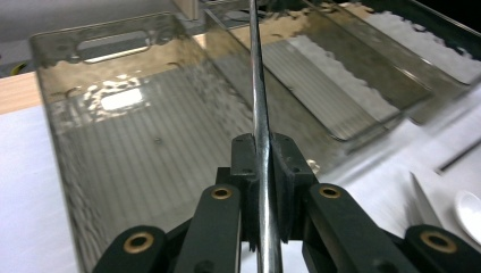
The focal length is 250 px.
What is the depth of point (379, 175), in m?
0.28
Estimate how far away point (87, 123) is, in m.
0.28
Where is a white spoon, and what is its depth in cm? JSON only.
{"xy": [466, 201], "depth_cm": 25.3}
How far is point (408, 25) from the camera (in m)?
0.44
